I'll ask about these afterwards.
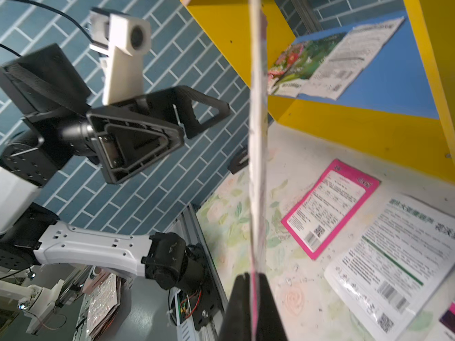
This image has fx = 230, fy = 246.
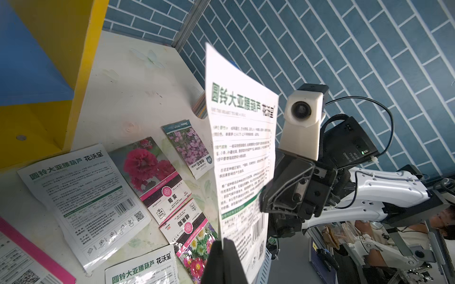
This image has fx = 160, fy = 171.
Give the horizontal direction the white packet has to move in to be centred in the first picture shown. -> left
